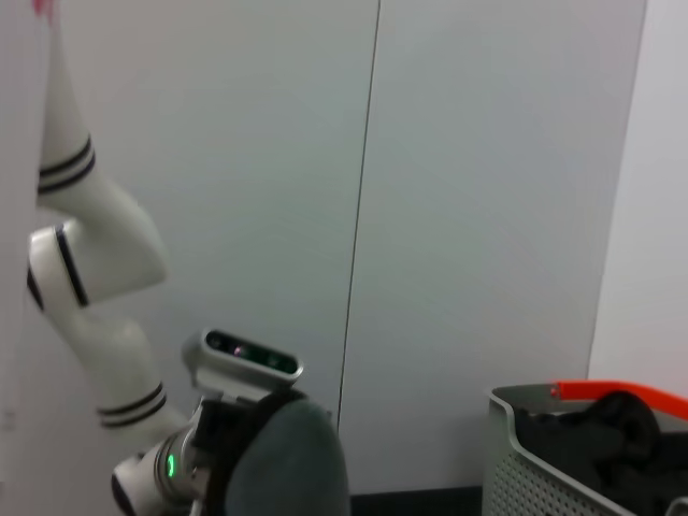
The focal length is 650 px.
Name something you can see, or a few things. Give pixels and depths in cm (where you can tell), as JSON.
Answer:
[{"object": "storage box", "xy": [581, 457], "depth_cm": 65.1}, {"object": "grey towel", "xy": [290, 457]}]

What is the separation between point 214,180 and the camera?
77.6 centimetres

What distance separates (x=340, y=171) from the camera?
0.826 meters

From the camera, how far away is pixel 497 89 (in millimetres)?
884

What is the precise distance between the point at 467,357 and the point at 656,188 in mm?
353

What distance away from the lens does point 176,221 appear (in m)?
0.769

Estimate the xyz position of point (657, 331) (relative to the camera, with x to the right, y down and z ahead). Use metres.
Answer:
(0.417, 0.098, 0.895)

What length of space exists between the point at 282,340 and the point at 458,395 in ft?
0.911

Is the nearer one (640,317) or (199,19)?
(199,19)

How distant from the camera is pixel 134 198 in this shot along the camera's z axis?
2.460 ft

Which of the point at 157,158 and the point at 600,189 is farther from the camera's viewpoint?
the point at 600,189

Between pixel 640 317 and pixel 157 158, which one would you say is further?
pixel 640 317

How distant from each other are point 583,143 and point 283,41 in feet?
1.503

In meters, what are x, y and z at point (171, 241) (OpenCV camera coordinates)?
(-0.212, -0.022, 0.770)

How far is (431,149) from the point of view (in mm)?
864

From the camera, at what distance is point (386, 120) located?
83.6 centimetres

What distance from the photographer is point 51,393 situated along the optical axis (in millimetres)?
759

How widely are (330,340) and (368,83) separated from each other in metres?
0.334
